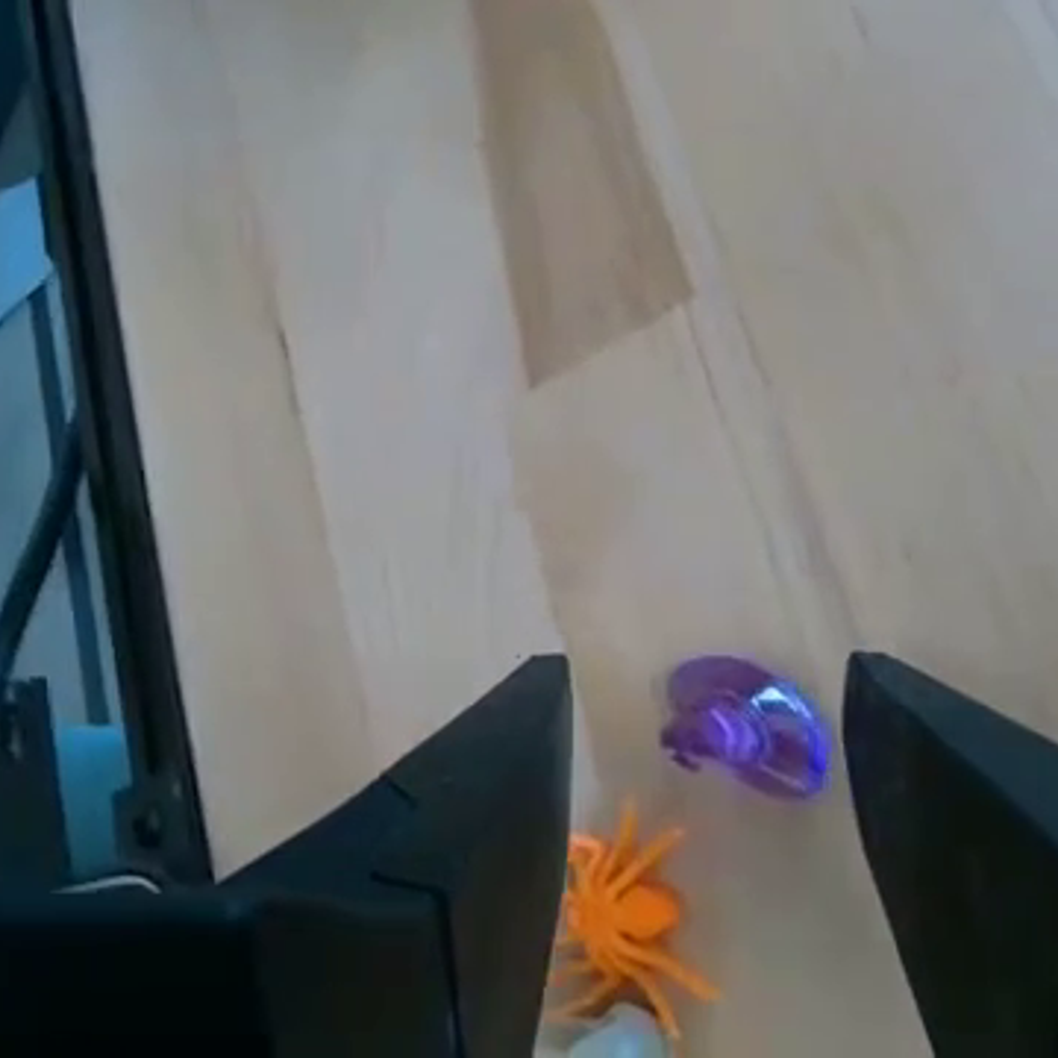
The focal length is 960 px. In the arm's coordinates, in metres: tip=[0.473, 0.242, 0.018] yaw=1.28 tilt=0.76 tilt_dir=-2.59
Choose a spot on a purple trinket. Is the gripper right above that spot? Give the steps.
Purple trinket: at (745, 730)
Spot straight below the gripper: (794, 689)
Error right in the picture ≈ -0.007 m
Error up in the picture ≈ -0.006 m
Picture right, in the arm's axes = (cos(yaw), sin(yaw)) = (cos(1.28), sin(1.28)) = (0.287, 0.958)
Picture up, in the arm's axes = (-sin(yaw), cos(yaw)) = (-0.958, 0.287)
Move = error right × picture right + error up × picture up = -0.007 × (0.287, 0.958) + (-0.006) × (-0.958, 0.287) = (0.004, -0.008) m
Target = tip + move = (0.473, 0.242) + (0.004, -0.008) = (0.477, 0.234) m
Length of the move = √(0.004² + (-0.008)²) = 0.009 m
Lined up (within 0.02 m)? 0.009 < 0.02, so yes
